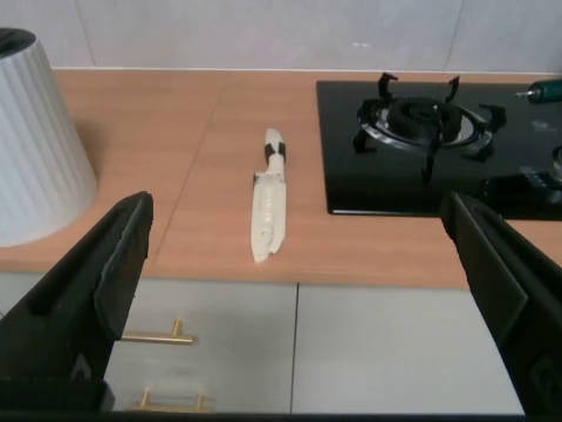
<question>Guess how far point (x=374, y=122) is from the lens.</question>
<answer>About 613 millimeters from the camera.</answer>
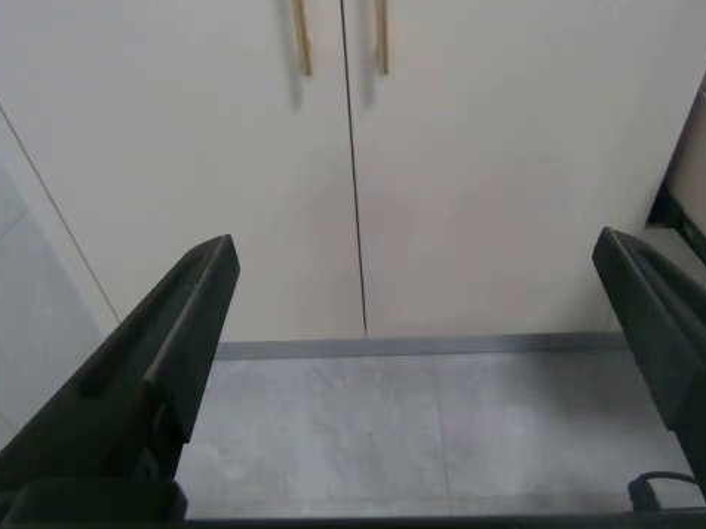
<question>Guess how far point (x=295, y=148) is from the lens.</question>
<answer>About 609 millimeters from the camera.</answer>
